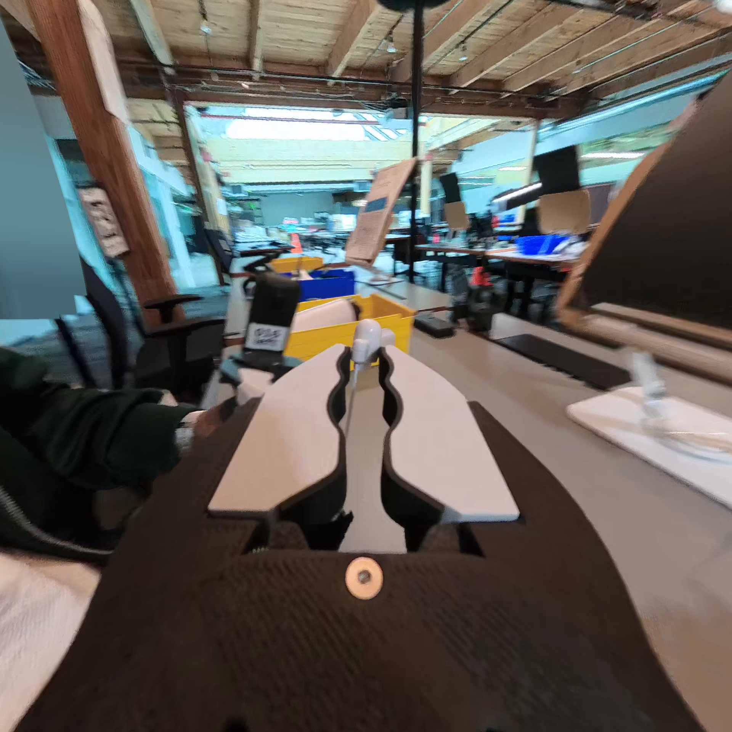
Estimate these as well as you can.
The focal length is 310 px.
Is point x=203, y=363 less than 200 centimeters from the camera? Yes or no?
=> Yes
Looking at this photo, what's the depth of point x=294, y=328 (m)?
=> 0.613 meters
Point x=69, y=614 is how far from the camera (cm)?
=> 22.7 centimeters
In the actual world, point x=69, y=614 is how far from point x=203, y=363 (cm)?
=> 98.6 centimeters
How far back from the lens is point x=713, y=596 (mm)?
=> 228 millimeters
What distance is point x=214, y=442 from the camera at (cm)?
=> 8.0 centimeters
